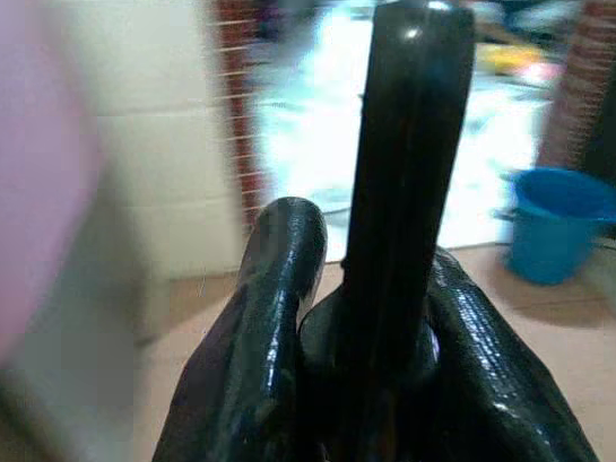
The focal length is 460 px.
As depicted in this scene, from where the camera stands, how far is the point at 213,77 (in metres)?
1.00

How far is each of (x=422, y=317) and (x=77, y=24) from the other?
1.06 metres

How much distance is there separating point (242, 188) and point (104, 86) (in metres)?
0.37

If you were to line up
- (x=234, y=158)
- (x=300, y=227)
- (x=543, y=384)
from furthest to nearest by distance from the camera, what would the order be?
(x=234, y=158) → (x=300, y=227) → (x=543, y=384)

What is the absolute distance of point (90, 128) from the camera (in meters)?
0.91

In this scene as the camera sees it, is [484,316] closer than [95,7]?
Yes

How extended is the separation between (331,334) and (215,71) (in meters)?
1.01

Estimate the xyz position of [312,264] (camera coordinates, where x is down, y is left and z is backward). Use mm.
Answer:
(6, -1, -83)

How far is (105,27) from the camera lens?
926 mm

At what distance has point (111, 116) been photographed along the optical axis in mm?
1021

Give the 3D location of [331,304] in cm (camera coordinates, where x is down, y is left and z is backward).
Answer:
(1.0, -0.3, -6.6)

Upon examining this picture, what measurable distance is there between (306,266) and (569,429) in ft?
0.15

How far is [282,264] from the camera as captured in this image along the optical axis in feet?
0.25

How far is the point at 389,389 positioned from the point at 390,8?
0.05 metres

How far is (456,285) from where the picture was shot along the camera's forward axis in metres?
0.07

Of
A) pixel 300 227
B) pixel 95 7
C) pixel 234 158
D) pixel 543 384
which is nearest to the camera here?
pixel 543 384

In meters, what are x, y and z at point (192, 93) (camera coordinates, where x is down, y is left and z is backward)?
(-0.299, 0.249, -1.011)

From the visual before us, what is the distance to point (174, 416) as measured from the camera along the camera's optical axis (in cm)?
5.6

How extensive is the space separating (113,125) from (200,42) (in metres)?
0.27

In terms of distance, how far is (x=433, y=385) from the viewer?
61 mm

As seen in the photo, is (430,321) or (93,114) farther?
(93,114)

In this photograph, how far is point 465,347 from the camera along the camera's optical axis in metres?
0.06

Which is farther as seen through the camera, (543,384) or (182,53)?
(182,53)
